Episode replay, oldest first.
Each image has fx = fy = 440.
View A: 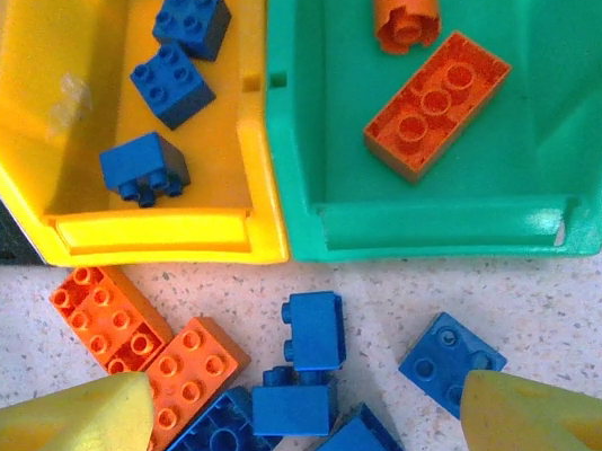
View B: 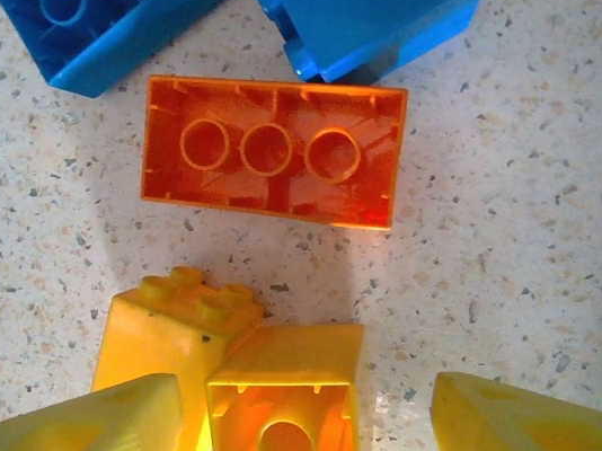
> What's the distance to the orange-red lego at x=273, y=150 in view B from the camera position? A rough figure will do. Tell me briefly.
11 cm from the camera.
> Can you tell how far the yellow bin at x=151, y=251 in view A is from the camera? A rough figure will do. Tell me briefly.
Approximately 20 cm.
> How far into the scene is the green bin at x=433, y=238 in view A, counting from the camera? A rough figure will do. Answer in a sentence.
Its depth is about 17 cm.
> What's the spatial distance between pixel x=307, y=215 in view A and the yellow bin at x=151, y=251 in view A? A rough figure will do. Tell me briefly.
Approximately 8 cm.
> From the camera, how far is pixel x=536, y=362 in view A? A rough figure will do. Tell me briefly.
19 cm.
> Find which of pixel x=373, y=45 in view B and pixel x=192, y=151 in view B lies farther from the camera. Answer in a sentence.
I think pixel x=192, y=151 in view B.
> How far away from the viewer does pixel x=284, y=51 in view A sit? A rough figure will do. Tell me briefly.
About 15 cm.
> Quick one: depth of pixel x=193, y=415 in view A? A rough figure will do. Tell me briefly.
Close to 20 cm.
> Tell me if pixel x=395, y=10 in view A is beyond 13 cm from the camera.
yes
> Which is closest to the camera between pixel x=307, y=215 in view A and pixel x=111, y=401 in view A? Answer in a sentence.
Pixel x=111, y=401 in view A is the nearer one.
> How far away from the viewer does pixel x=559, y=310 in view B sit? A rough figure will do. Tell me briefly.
12 cm, roughly.
